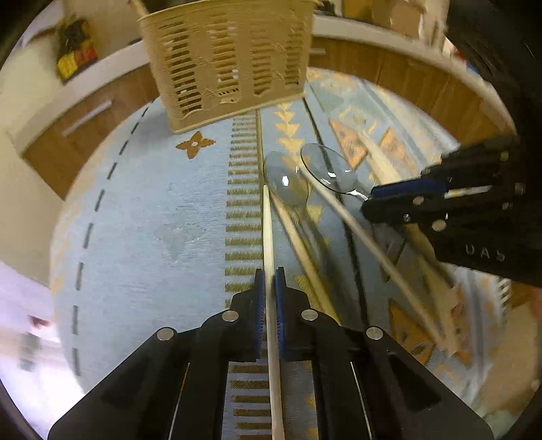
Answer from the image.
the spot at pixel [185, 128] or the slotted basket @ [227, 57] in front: The slotted basket @ [227, 57].
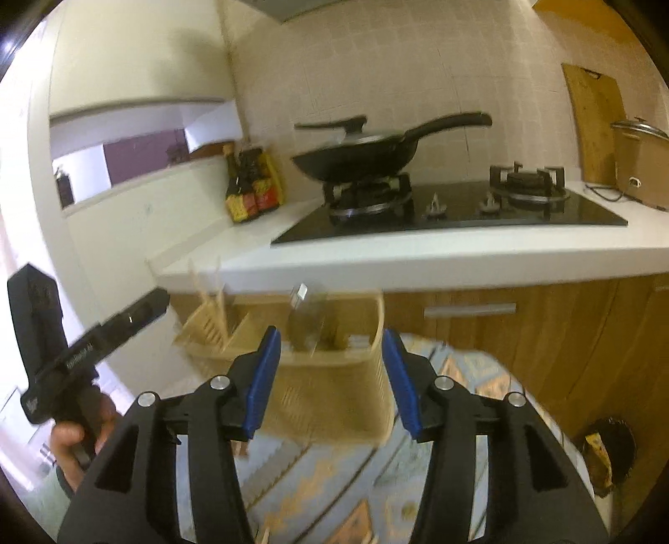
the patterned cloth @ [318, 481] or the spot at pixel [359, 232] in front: The patterned cloth @ [318, 481].
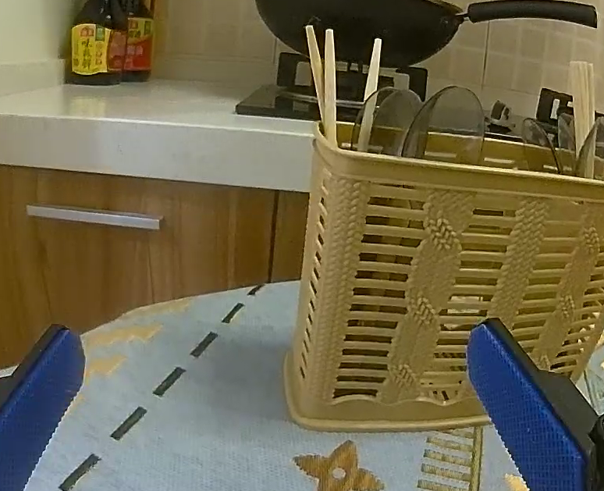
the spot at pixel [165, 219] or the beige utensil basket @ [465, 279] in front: The beige utensil basket @ [465, 279].
